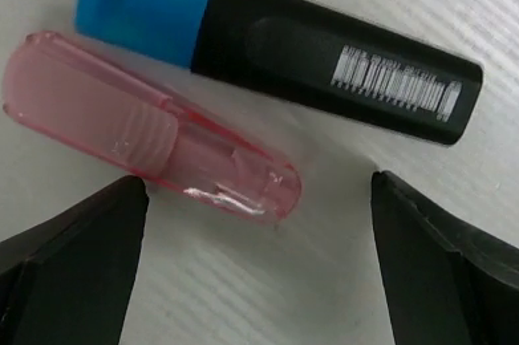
- Is the pink cap at pixel column 68, row 93 closer to the image's left edge than to its right edge?
A) yes B) no
- A
- Should someone behind the camera, looking the same way, grab the pink cap at pixel column 68, row 93 with their right or left hand if they want to reach across their body?
A) right B) left
- A
